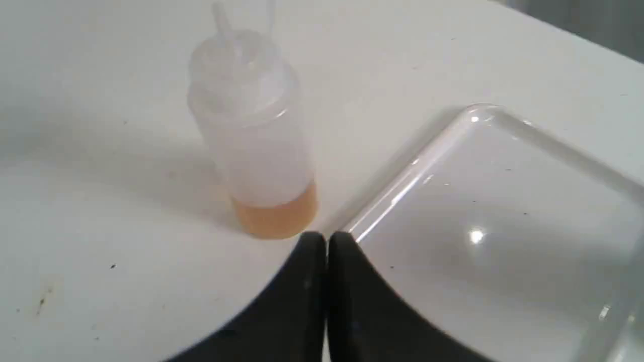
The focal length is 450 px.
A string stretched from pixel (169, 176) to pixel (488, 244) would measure 11.3 in.
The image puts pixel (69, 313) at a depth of 13.5 in.
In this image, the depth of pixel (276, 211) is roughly 13.3 in.
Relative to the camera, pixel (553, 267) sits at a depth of 14.1 in.
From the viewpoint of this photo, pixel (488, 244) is 14.6 in away.
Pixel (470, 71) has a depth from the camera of 19.5 in.
